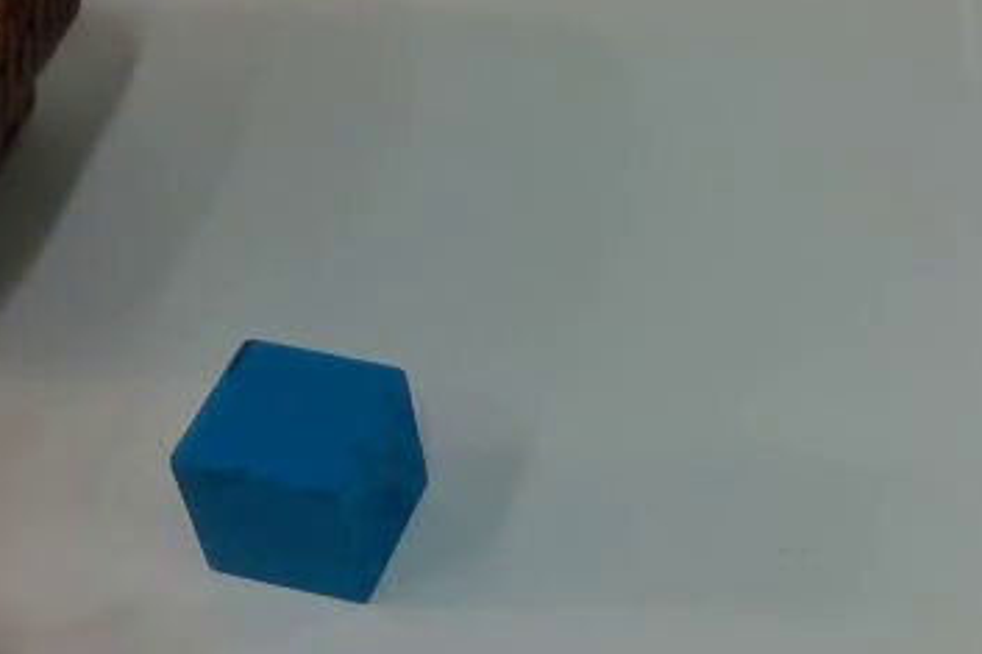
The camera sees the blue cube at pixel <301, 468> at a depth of 18 inches.
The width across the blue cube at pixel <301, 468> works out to 3 inches.
